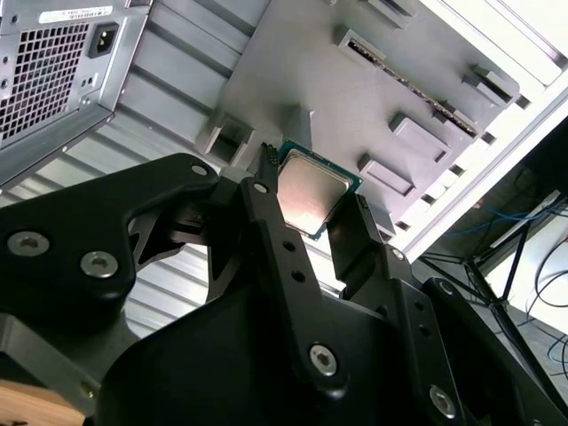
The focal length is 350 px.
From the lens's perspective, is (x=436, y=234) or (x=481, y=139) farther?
(x=436, y=234)

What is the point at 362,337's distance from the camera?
80 millimetres

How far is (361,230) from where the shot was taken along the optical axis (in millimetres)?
133

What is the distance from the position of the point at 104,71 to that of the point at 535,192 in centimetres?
143.8

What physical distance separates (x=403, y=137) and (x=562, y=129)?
43.85 inches

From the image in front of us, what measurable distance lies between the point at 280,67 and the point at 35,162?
0.20 m

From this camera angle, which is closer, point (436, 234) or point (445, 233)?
point (436, 234)

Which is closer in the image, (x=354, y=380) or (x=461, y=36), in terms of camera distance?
(x=354, y=380)

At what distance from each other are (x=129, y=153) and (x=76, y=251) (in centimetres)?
31.6

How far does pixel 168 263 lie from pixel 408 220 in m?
0.28

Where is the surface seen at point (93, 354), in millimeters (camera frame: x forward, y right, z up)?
(62, -34, -26)

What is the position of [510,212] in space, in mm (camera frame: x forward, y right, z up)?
(1334, 872, -9)

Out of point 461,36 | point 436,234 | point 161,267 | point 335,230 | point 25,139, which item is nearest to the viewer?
point 335,230

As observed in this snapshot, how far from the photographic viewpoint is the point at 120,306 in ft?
0.21

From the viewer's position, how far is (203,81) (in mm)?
313

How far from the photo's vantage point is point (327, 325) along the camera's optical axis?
0.233ft

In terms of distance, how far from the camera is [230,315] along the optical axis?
71 mm

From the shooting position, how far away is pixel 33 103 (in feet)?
0.71

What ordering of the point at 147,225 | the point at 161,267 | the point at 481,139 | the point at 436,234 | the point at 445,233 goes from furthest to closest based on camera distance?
the point at 445,233, the point at 161,267, the point at 436,234, the point at 481,139, the point at 147,225

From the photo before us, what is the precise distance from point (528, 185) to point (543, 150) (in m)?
0.22

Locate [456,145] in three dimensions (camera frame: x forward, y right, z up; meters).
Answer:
(0.328, 0.163, 0.060)

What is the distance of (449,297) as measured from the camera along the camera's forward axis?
108mm

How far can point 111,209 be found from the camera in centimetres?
7.8
